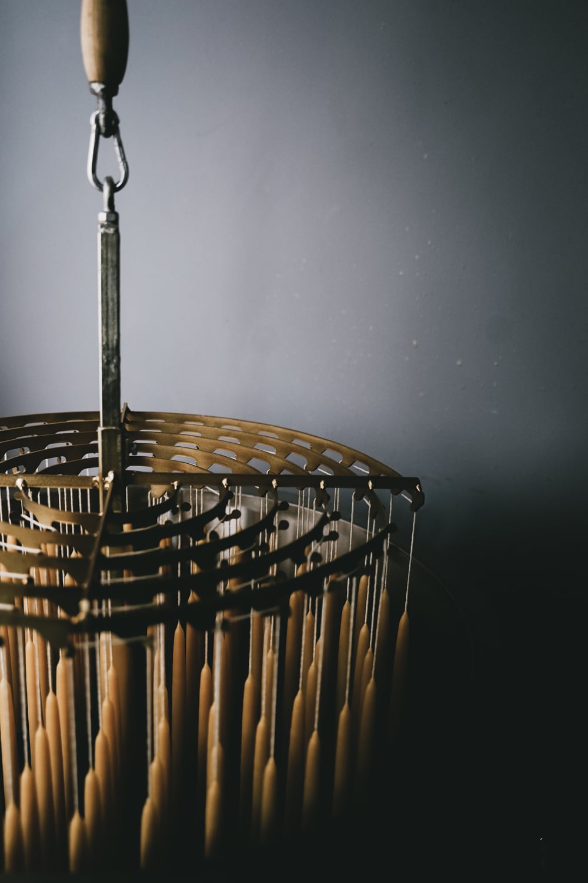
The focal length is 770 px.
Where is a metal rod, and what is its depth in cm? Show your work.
Pixel: (109, 339)
Opposite edges: (109, 178), (116, 508)
Apparent size = sqrt((116 - 109)^2 + (508 - 178)^2) = 330 px
True size ≈ 33.0 cm
Distance = focal length * true size / apparent size = 770 * 33.0 / 330 = 77.0 cm
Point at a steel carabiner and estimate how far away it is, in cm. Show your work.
Pixel: (94, 155)
Opposite edges: (97, 110), (114, 192)
Apparent size = sqrt((114 - 97)^2 + (192 - 110)^2) = 84 px
True size ≈ 7.7 cm
Distance = focal length * true size / apparent size = 770 * 7.7 / 84 = 70.6 cm
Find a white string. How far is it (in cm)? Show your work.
Pixel: (217, 691)
Opposite edges: (215, 780), (219, 614)
Apparent size = sqrt((219 - 215)^2 + (780 - 614)^2) = 166 px
True size ≈ 13.1 cm
Distance = focal length * true size / apparent size = 770 * 13.1 / 166 = 60.8 cm
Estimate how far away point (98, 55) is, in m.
0.67
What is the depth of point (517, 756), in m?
0.78
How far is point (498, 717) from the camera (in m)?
0.77
